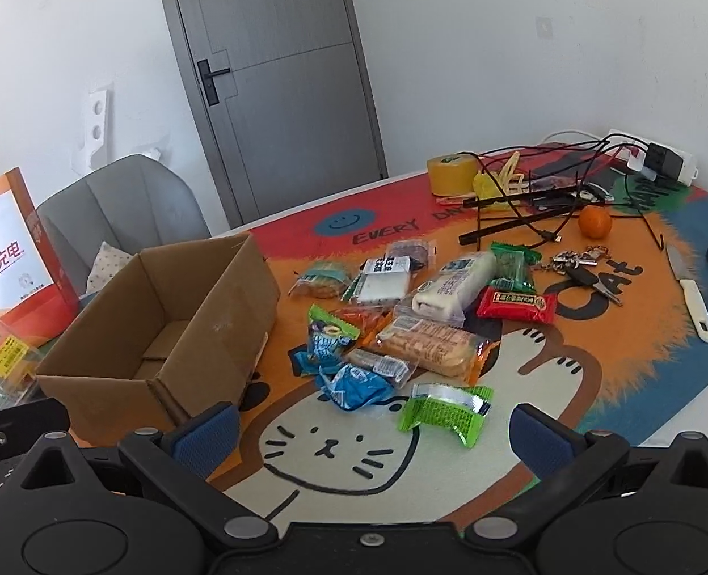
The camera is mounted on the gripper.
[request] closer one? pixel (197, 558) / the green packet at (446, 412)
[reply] Pixel (197, 558) is closer to the camera.
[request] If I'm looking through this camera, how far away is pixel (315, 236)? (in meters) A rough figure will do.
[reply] 0.59 m from the camera.
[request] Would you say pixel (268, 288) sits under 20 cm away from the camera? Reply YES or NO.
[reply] NO
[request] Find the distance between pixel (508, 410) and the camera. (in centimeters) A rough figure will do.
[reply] Somewhere near 28 cm.
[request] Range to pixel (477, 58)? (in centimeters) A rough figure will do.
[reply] Looks like 102 cm.
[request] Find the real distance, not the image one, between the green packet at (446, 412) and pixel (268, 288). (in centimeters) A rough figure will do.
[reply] approx 21 cm
